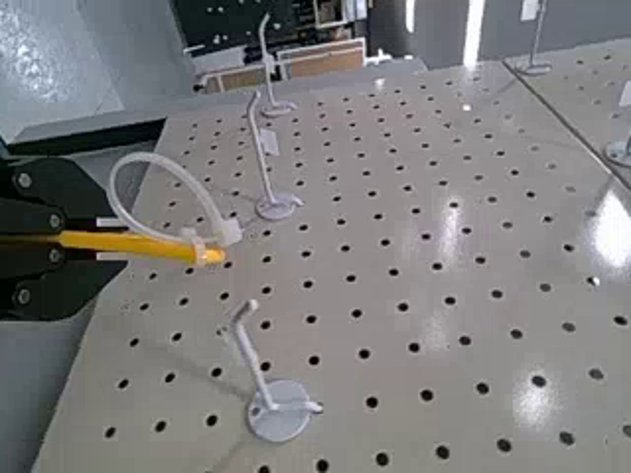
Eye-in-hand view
The range from the camera to the surface at (x=52, y=261) is 4.4 inches.
Measured point to point, the surface at (x=568, y=349) and the surface at (x=52, y=261) are 9.7 inches apart.
Of the surface at (x=568, y=349) and the surface at (x=284, y=20), the one with the larger depth is the surface at (x=284, y=20).
The distance from the surface at (x=127, y=448) to the surface at (x=284, y=20) is 202.8 inches.
The image puts the surface at (x=430, y=131) at a depth of 16.0 inches.
The distance between the lens and the surface at (x=42, y=69) is 75.3 inches.
